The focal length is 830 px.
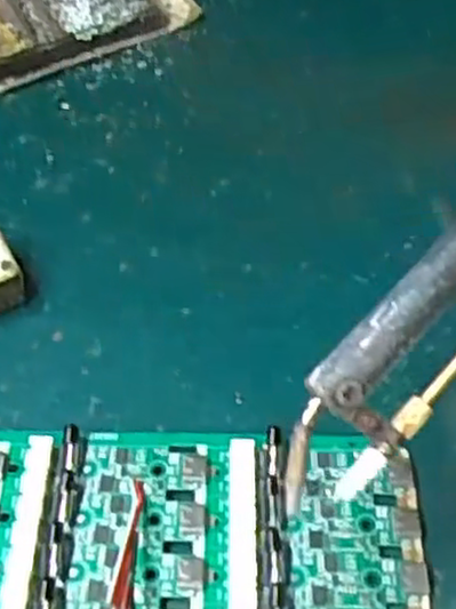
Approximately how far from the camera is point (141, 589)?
24.1 centimetres

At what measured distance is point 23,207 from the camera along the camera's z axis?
1.098 ft

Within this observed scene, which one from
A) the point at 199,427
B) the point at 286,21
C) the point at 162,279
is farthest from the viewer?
the point at 286,21

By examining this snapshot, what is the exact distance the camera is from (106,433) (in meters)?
0.272

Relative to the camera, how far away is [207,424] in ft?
0.908

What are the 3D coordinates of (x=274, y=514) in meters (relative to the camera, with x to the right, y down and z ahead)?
(0.014, 0.063, 0.254)

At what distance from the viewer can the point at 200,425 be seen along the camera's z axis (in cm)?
27.7

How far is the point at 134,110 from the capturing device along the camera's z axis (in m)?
0.376

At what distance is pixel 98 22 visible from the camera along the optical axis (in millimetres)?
392

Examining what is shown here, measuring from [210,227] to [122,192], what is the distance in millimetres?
44

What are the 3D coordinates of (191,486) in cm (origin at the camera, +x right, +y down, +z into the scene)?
(-1.1, 5.6, 26.0)

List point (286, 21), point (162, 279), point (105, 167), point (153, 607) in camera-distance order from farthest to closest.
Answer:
point (286, 21) > point (105, 167) > point (162, 279) > point (153, 607)

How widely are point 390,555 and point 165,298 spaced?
0.120 metres

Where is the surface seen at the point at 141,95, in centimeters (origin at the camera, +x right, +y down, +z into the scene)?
(-4.1, -9.8, 38.2)

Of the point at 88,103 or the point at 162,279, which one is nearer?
the point at 162,279

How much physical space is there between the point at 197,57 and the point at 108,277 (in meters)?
0.137

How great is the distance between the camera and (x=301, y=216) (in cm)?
33.7

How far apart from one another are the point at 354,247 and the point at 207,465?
4.27 inches

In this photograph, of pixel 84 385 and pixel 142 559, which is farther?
pixel 84 385

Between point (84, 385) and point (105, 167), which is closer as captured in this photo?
point (84, 385)

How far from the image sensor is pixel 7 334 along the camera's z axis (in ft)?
0.983

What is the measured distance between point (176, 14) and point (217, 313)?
0.616 feet

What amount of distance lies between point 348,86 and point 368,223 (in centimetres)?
8.8
